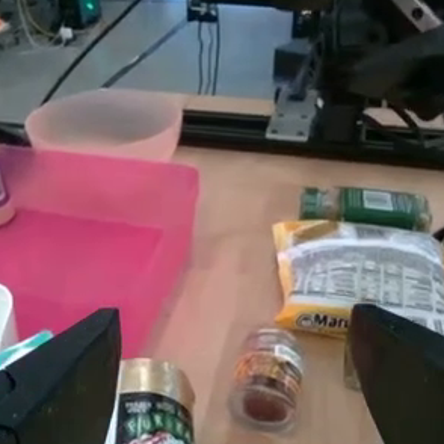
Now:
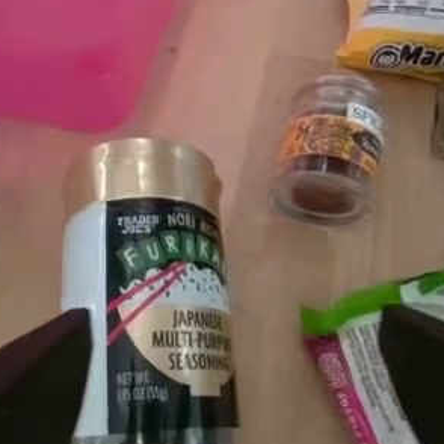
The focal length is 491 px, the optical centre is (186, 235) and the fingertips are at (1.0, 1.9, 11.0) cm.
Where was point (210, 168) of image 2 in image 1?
[186, 380]
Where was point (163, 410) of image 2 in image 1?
out of view
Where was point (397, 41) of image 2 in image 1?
[311, 311]
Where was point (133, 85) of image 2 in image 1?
[141, 332]
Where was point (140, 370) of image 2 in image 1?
out of view
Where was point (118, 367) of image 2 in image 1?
out of view
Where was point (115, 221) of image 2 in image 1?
[124, 404]
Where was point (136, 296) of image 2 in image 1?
out of view
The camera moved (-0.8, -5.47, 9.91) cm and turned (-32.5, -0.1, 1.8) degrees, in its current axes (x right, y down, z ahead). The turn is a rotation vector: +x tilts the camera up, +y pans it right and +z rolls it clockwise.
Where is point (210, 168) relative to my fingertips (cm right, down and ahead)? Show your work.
Same point in image 1: (186, 380)
Lens distortion: small
Corrected for the turn = (186, 380) rotated by (32.5, 0.1, -1.8) degrees = (187, 94)
Parallax in y = 94 - 168 = -74 px
Pixels from centre = 94 - 235 = -141 px
Depth = (focal length · move down - pixels from centre · move ahead) / parallax = (491 · (-5.47) - (-141) · 9.91) / (-74) = (-2685.77 - (-1397.31)) / (-74) = -1288.46 / (-74) = 17.4 cm
Right of the camera = (x - centre x) · depth / focal length = (210 - 186) · 17.4 / 491 = 0.9 cm
Down from the camera = (y - centre y) · depth / focal length = (168 - 235) · 17.4 / 491 = -2.4 cm
From the fingertips = (right, down, depth) - fingertips = (0.9, -2.4, 17.4) - (1.0, 1.9, 11.0) = (-0.1, -4.3, 6.4) cm
Between the fingers? no
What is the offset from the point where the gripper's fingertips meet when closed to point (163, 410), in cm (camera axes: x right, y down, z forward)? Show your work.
Same point in image 1: out of view, so can't triangulate
Estimated depth ≈ 13.3 cm
Right of the camera = (x - centre x) · depth / focal length = (163 - 186) · 13.3 / 491 = -0.6 cm
Down from the camera = (y - centre y) · depth / focal length = (410 - 235) · 13.3 / 491 = 4.7 cm
From the fingertips = (right, down, depth) - fingertips = (-0.6, 4.7, 13.3) - (1.0, 1.9, 11.0) = (-1.6, 2.8, 2.3) cm
Between the fingers? no
